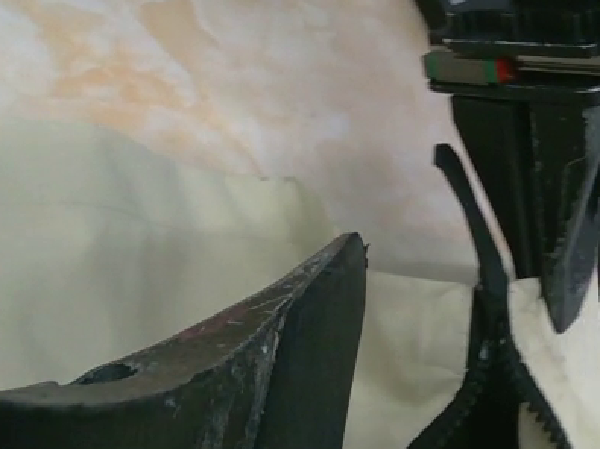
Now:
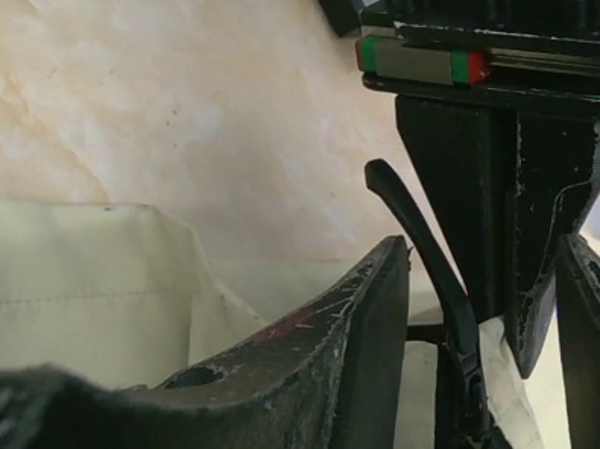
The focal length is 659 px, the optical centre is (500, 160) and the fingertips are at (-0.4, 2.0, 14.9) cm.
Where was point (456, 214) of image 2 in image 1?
[497, 188]
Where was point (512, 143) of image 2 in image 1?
[528, 128]
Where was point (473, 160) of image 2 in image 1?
[504, 143]
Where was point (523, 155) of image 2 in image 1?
[537, 138]
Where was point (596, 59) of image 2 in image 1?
[582, 60]
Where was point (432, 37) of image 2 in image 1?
[469, 49]
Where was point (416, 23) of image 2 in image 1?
[459, 39]
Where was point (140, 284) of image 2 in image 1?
[284, 235]
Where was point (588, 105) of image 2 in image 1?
[577, 96]
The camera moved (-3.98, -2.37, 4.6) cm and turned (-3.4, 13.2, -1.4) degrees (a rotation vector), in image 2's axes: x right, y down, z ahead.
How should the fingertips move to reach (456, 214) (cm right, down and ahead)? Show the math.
Same point in image 1: (497, 188)
Lens distortion: small
With the camera's turn undone = (497, 188) rotated by (3.4, -13.2, 1.4) degrees = (342, 147)
Parallax in x = 342 - 456 = -114 px
Pixels from centre = 342 - 500 = -158 px
Depth = (focal length · move right - pixels from centre · move ahead) / parallax = (659 · (-3.98) - (-158) · 4.6) / (-114) = (-2622.82 - (-726.8)) / (-114) = -1896.02 / (-114) = 16.6 cm
Right of the camera = (x - centre x) · depth / focal length = (456 - 500) · 16.6 / 659 = -1.1 cm
Down from the camera = (y - centre y) · depth / focal length = (214 - 160) · 16.6 / 659 = 1.4 cm
From the fingertips = (right, down, depth) - fingertips = (-1.1, 1.4, 16.6) - (-0.4, 2.0, 14.9) = (-0.7, -0.6, 1.7) cm
Between the fingers? no
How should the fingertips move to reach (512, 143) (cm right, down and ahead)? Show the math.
Same point in image 1: (528, 128)
Lens distortion: small
With the camera's turn undone = (528, 128) rotated by (3.4, -13.2, 1.4) degrees = (376, 86)
Parallax in x = 376 - 512 = -136 px
Pixels from centre = 376 - 500 = -124 px
Depth = (focal length · move right - pixels from centre · move ahead) / parallax = (659 · (-3.98) - (-124) · 4.6) / (-136) = (-2622.82 - (-570.4)) / (-136) = -2052.42 / (-136) = 15.1 cm
Right of the camera = (x - centre x) · depth / focal length = (512 - 500) · 15.1 / 659 = 0.3 cm
Down from the camera = (y - centre y) · depth / focal length = (143 - 160) · 15.1 / 659 = -0.4 cm
From the fingertips = (right, down, depth) - fingertips = (0.3, -0.4, 15.1) - (-0.4, 2.0, 14.9) = (0.7, -2.4, 0.2) cm
Between the fingers? no
